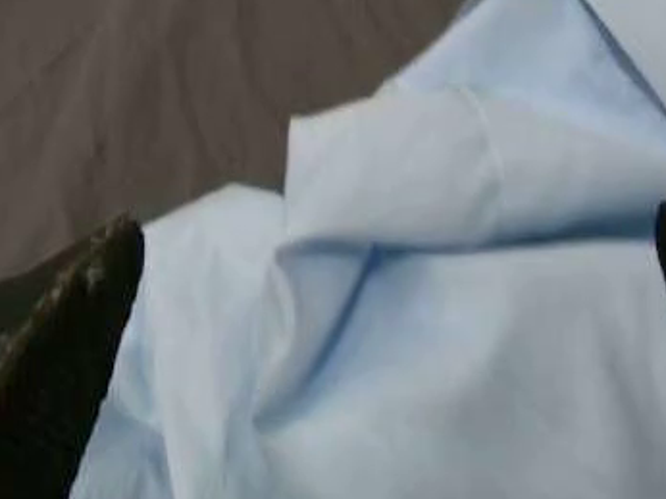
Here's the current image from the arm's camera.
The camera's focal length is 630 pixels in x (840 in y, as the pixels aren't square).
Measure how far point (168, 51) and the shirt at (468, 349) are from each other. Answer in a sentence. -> The distance separating point (168, 51) and the shirt at (468, 349) is roughly 27.4 centimetres.
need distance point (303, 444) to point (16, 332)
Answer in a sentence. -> Going straight from point (303, 444) to point (16, 332) covers 11.7 centimetres.
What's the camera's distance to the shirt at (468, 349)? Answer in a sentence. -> The estimated depth of the shirt at (468, 349) from the camera is 19.8 centimetres.
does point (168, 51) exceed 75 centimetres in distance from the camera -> No
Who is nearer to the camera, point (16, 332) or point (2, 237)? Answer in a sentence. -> For point (16, 332) versus point (2, 237), closer to the camera is point (16, 332).
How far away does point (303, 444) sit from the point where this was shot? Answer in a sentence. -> Judging by eye, point (303, 444) is 19.3 centimetres from the camera.
